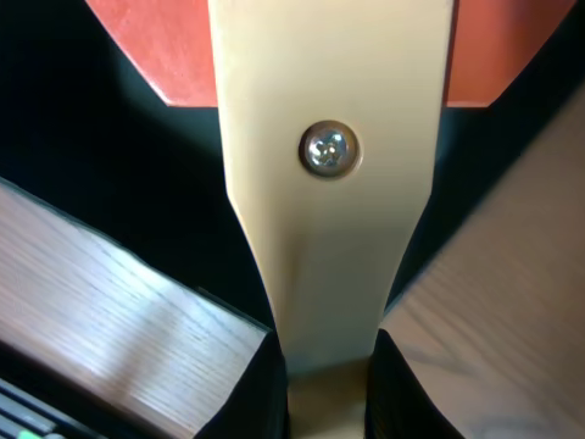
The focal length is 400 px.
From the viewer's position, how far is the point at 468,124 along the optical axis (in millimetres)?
212

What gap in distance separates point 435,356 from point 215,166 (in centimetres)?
19.5

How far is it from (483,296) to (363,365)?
0.674ft

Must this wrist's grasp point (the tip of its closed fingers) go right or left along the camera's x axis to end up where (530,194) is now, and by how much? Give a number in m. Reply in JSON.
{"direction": "right", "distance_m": 0.134}

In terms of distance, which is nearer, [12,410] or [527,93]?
[527,93]

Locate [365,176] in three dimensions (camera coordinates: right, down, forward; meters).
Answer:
(0.012, -0.007, 0.062)

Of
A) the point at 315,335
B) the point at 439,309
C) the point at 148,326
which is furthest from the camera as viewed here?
the point at 148,326

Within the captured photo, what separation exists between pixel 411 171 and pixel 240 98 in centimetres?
2.8

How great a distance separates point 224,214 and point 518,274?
7.41 inches

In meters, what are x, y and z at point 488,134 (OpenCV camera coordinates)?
(0.110, -0.047, 0.213)

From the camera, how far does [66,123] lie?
0.734 feet

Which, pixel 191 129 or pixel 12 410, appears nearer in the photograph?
pixel 191 129

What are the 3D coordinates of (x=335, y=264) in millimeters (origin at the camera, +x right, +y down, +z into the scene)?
(8, 8, 69)

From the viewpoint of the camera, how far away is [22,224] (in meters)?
0.269

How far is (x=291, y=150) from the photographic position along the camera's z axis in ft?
0.199

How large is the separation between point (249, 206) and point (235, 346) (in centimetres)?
24.1

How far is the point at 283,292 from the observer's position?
0.072 meters

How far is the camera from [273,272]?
0.230 feet

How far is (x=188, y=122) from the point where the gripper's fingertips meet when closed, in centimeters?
17.4

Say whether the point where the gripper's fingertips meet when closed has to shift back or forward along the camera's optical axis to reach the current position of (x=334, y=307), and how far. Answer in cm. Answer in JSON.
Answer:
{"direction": "back", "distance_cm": 2.2}

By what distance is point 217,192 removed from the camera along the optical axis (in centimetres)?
23.9

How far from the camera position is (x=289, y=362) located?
0.255 feet

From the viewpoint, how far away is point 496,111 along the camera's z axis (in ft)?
0.682

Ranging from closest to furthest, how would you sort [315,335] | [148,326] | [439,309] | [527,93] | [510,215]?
[315,335]
[527,93]
[510,215]
[439,309]
[148,326]

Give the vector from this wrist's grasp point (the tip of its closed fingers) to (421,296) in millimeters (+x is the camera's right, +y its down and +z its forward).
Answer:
(78, 16, 159)

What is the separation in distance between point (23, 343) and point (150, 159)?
7.22 inches

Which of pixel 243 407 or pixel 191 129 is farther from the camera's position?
pixel 191 129
